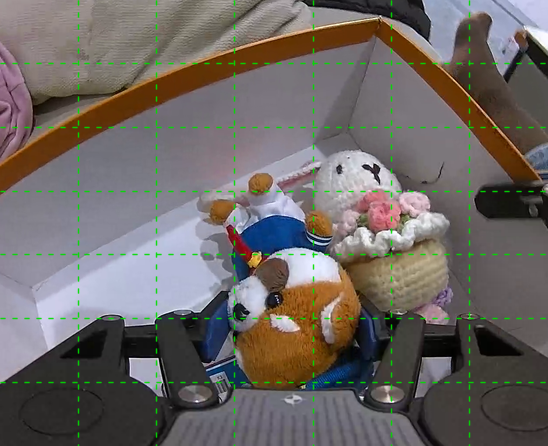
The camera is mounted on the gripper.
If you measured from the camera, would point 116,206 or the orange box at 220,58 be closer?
orange box at 220,58

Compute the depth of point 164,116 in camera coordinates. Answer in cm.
16.1

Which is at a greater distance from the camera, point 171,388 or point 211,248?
point 211,248

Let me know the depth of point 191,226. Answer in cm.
21.9

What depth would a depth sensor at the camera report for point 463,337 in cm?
7.5

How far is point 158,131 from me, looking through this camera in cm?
16.6

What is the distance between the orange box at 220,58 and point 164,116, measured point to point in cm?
4.2

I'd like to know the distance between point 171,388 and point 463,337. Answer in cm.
7.6

